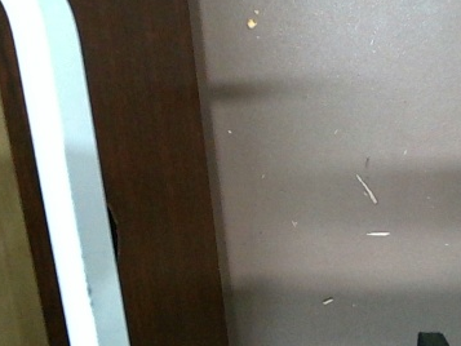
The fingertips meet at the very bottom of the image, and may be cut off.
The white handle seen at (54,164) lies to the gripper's left.
